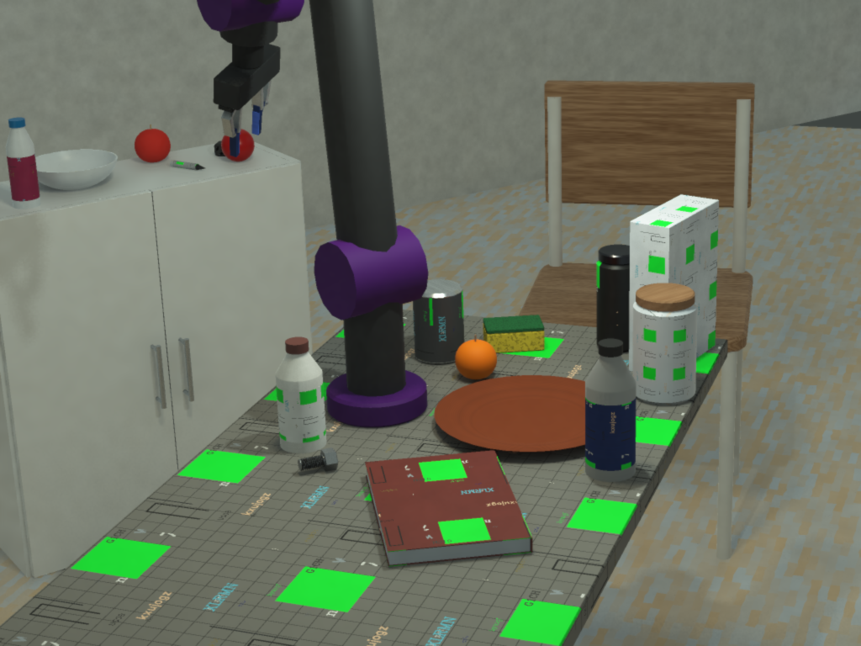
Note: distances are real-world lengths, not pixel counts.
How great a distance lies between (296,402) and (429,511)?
11.09 inches

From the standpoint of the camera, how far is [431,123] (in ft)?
18.367

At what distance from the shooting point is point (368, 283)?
2.195 m

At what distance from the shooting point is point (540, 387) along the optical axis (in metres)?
2.348

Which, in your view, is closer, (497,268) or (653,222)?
(653,222)

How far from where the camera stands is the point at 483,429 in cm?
223.7

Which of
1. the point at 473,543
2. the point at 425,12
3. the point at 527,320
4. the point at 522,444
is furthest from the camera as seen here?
the point at 425,12

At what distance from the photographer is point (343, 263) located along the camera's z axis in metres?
2.197

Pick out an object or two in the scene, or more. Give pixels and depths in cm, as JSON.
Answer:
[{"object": "plate", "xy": [516, 413], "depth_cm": 228.3}, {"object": "jar", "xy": [664, 343], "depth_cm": 226.5}]

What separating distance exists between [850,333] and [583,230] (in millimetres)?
1161

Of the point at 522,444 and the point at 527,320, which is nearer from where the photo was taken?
the point at 522,444

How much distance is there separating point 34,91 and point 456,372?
2.752 m

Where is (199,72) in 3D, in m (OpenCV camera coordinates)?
(-0.697, -0.755, 5.088)

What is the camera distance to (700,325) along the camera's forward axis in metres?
2.452

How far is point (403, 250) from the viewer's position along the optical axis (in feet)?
7.315

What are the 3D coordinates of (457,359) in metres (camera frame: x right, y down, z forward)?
(0.039, 0.052, 2.396)

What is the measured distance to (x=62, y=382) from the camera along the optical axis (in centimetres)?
321.4

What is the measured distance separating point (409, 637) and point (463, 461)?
0.392m
